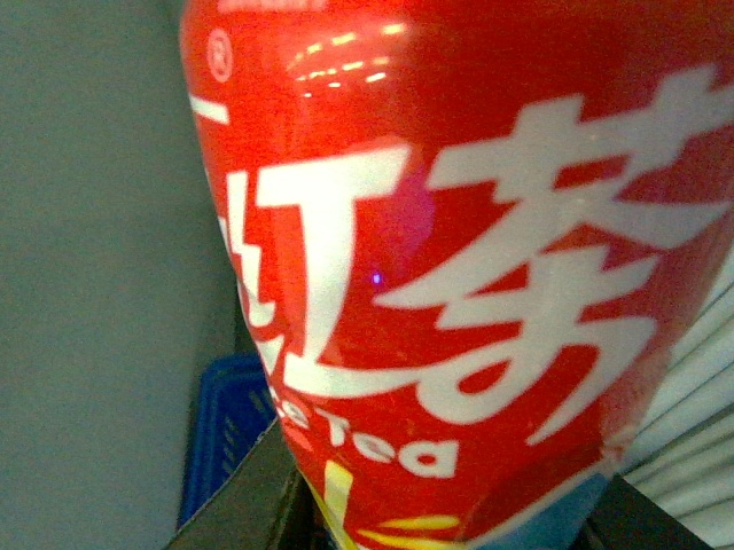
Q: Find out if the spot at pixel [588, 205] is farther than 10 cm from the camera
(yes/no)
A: No
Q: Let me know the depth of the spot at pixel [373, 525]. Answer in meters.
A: 0.064
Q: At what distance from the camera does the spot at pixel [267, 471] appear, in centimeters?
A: 6.9
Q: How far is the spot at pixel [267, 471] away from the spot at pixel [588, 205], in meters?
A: 0.058
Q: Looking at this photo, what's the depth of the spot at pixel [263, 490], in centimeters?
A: 6.6
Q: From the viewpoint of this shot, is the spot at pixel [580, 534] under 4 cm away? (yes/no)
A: No
